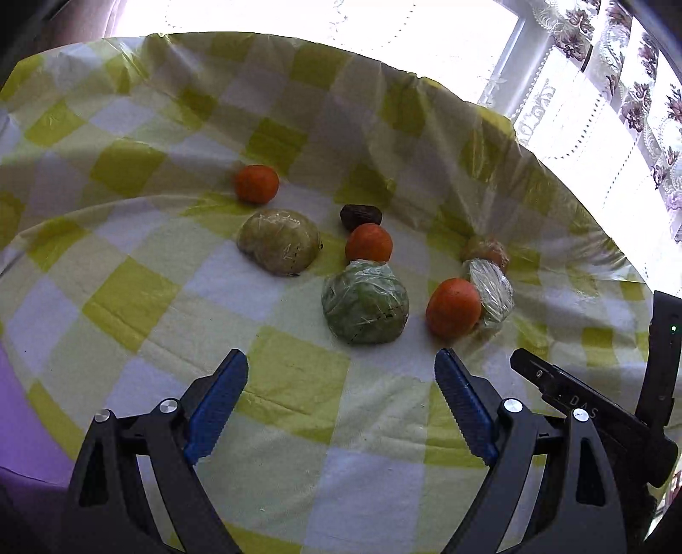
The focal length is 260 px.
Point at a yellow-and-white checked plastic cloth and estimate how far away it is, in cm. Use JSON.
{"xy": [128, 289], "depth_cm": 12.6}
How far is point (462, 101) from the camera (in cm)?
22.5
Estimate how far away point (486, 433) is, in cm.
6.2
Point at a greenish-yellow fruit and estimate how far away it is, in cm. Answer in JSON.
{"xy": [280, 239], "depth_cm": 17.4}
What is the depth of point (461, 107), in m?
0.229
